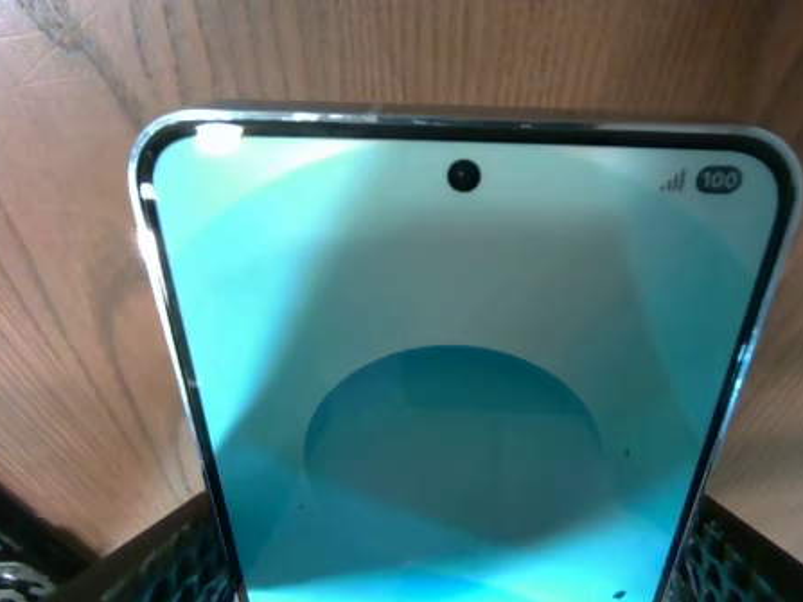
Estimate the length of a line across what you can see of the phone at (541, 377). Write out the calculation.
Real span: about 7.1 cm
Opposite edges: (178, 377), (742, 377)
Span in the image = 742 - 178 = 564 px
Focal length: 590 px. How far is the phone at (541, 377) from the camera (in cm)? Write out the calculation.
Distance = focal length * real span / span in the image = 590 * 7.1 / 564 = 7.4 cm
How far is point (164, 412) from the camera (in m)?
0.318
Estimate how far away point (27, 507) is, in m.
0.407
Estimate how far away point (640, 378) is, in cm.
7.3
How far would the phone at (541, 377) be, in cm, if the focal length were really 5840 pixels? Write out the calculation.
Distance = focal length * real span / span in the image = 5840 * 7.1 / 564 = 73.5 cm
